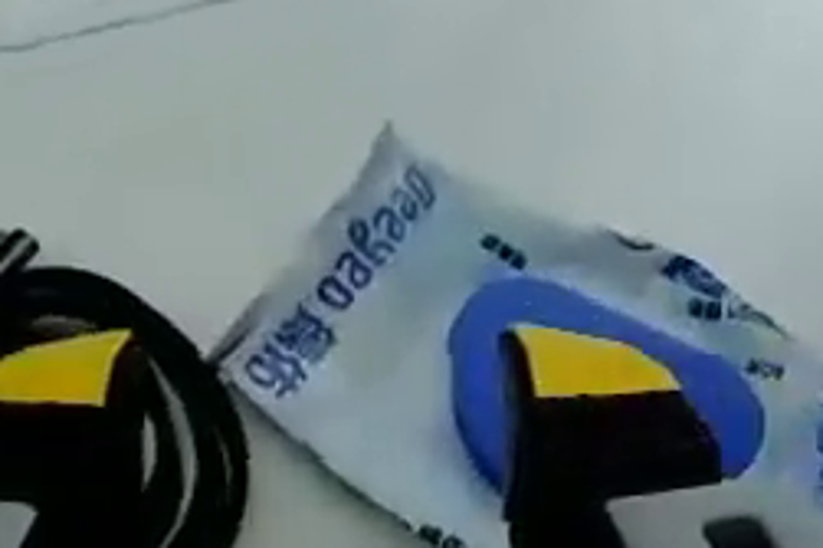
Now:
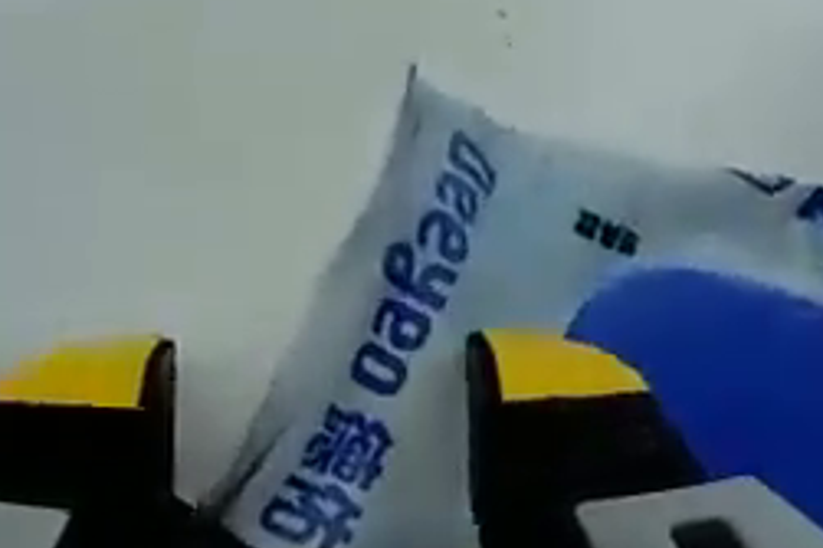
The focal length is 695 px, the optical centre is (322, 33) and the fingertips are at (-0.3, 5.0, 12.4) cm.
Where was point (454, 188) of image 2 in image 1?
[402, 197]
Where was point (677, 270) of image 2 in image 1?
[548, 284]
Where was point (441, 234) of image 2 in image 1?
[388, 222]
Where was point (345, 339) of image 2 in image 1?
[315, 271]
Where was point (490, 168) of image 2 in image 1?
[431, 192]
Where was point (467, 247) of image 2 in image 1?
[404, 235]
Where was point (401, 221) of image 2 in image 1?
[364, 208]
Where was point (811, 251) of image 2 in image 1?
[667, 299]
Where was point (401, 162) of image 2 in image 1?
[370, 175]
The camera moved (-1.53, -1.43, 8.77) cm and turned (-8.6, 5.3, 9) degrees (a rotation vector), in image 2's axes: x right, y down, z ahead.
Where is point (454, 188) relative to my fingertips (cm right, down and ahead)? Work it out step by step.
Match in image 1: (402, 197)
Lens distortion: small
Without the rotation = (402, 197) rotated by (8.6, -5.3, -9) degrees = (352, 80)
Parallax in y = 80 − 188 = -108 px
Pixels from centre = 80 − 33 = 47 px
Depth = (focal length × move down − pixels from centre × move ahead) / parallax = (695 × (-1.43) − 47 × 8.77) / (-108) = (-993.85 − 412.19) / (-108) = -1406.04 / (-108) = 13.0 cm
Right of the camera = (x − centre x) × depth / focal length = (454 − 322) × 13.0 / 695 = 2.5 cm
Down from the camera = (y − centre y) × depth / focal length = (188 − 33) × 13.0 / 695 = 2.9 cm
From the fingertips = (right, down, depth) − fingertips = (2.5, 2.9, 13.0) − (-0.3, 5.0, 12.4) = (2.8, -2.1, 0.6) cm
If I closed now, would that point be between the fingertips? no
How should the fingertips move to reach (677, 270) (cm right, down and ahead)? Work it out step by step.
Match in image 1: (548, 284)
Lens distortion: too large to triangulate
Estimated depth ≈ 13.1 cm
Right of the camera ≈ 7.7 cm
Down from the camera ≈ 5.2 cm
From the fingertips = (right, down, depth) − fingertips = (7.7, 5.2, 13.1) − (-0.3, 5.0, 12.4) = (8.0, 0.2, 0.7) cm
If I closed now, would that point be between the fingertips? no
